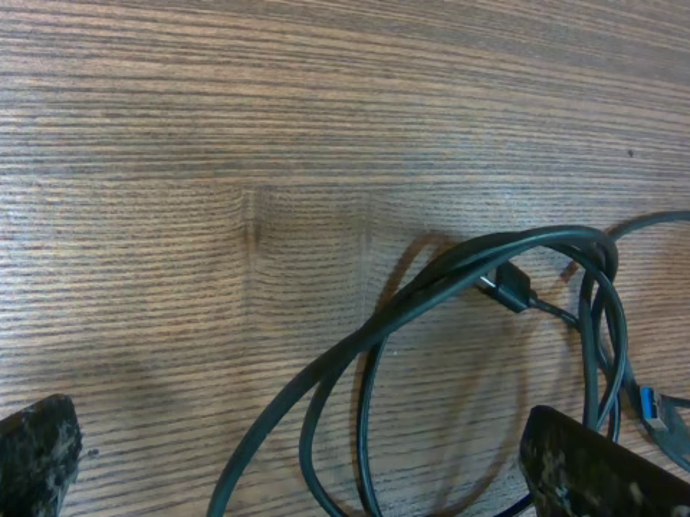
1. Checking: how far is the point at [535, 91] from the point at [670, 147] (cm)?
8.0 centimeters or so.
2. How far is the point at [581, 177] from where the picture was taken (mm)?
Around 189 millimeters.
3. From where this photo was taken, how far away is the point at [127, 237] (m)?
I'd say 0.118 meters.
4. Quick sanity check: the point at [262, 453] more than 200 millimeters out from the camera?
no
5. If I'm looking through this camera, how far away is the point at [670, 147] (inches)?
Close to 8.3 inches.
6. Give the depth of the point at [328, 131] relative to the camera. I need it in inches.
5.6 inches from the camera.
